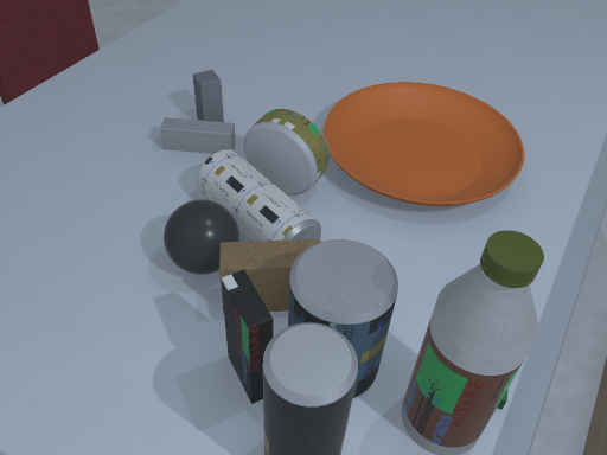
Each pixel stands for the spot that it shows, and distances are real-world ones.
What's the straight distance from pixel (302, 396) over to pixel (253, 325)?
3.1 inches
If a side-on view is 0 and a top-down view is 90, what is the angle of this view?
46°
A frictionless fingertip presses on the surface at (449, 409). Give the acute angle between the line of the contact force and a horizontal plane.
0°
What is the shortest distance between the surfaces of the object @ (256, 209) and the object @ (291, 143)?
0.2 inches
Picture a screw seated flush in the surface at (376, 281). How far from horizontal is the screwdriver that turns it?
90°
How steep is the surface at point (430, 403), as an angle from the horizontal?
90°
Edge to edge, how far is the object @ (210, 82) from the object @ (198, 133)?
0.8 inches
